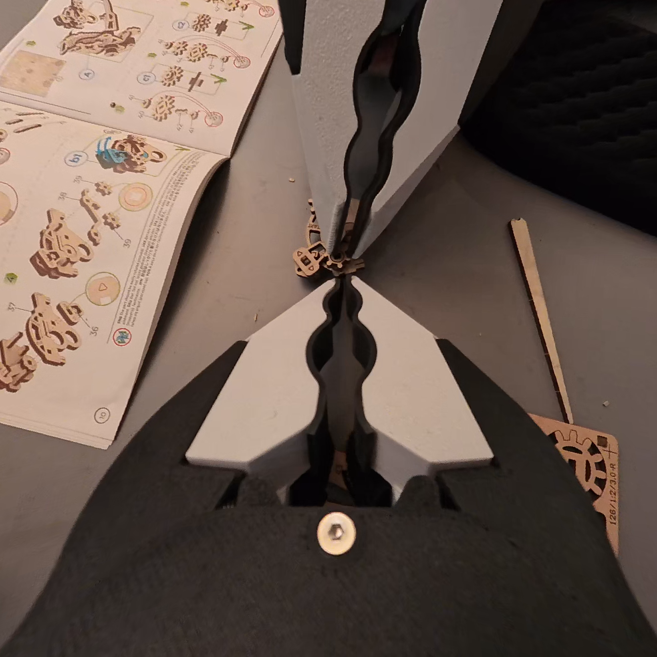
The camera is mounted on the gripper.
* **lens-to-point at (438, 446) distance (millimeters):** 67
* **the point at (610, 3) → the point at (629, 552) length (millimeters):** 338
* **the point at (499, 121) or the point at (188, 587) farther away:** point at (499, 121)
